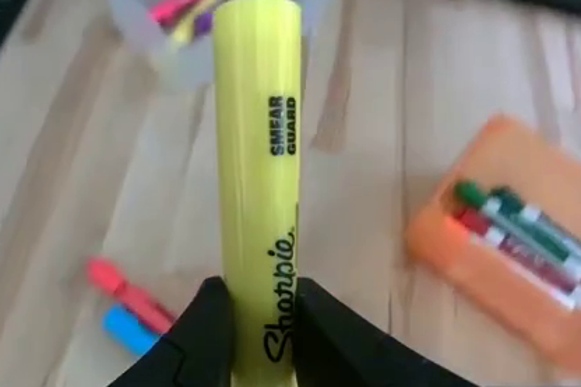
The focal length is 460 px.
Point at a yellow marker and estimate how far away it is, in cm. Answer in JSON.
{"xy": [257, 32], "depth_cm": 8.9}
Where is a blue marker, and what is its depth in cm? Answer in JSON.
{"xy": [130, 333], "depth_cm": 29.7}
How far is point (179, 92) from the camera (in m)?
0.406
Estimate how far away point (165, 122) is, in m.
0.391
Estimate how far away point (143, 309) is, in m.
0.303
